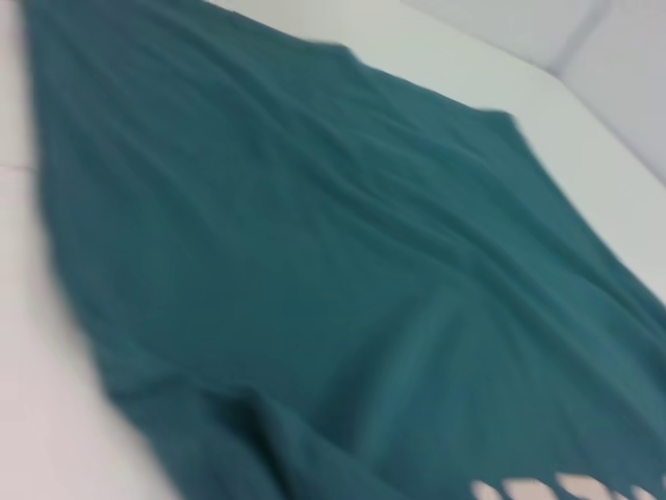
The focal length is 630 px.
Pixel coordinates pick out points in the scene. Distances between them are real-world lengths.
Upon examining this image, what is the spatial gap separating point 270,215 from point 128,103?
108 mm

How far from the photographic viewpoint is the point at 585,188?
2.403 feet

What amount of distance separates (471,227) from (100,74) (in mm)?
277

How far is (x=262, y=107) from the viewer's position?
0.462m

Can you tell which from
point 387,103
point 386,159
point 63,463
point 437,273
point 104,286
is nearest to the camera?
point 63,463

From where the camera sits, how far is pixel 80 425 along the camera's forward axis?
0.224m

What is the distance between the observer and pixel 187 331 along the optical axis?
27.3cm

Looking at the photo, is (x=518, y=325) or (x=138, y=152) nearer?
(x=138, y=152)

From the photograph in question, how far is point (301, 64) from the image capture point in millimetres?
558

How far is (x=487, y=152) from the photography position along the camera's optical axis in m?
0.631

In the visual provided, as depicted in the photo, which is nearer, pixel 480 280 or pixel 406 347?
pixel 406 347

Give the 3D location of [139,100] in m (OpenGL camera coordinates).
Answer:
(-0.113, 0.094, -0.388)

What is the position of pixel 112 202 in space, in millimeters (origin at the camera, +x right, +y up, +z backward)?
(-103, 25, -309)

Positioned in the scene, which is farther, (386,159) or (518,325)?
(386,159)

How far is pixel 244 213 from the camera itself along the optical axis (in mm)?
359

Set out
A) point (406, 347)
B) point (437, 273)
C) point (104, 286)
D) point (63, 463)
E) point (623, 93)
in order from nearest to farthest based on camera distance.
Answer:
point (63, 463) < point (104, 286) < point (406, 347) < point (437, 273) < point (623, 93)

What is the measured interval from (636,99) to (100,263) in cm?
95.8

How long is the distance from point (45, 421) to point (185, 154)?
0.192 meters

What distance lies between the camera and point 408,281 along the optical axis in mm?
392

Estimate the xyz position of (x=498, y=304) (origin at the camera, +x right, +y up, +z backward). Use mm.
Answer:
(116, -34, -427)

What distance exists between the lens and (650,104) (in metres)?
0.978

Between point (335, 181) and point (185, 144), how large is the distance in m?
0.107

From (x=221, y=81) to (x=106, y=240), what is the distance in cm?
20.9
